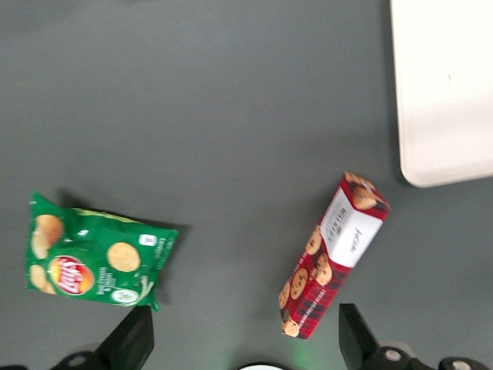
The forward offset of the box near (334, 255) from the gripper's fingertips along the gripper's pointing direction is 22.5 cm.
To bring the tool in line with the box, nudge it right.
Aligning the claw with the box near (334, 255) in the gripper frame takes 9.7 cm to the right and 5.1 cm down.
